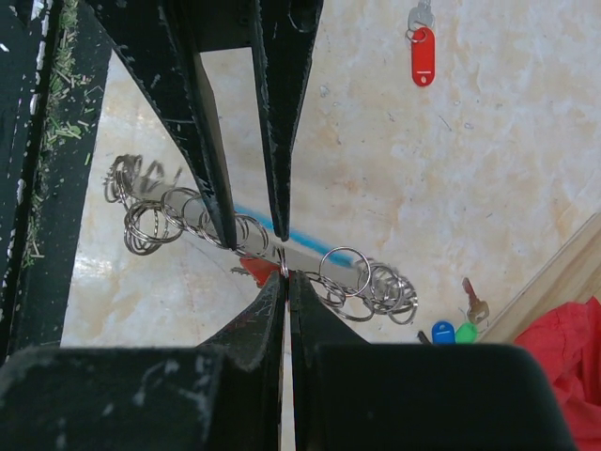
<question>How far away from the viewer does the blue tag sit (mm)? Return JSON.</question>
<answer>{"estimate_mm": 366}</answer>
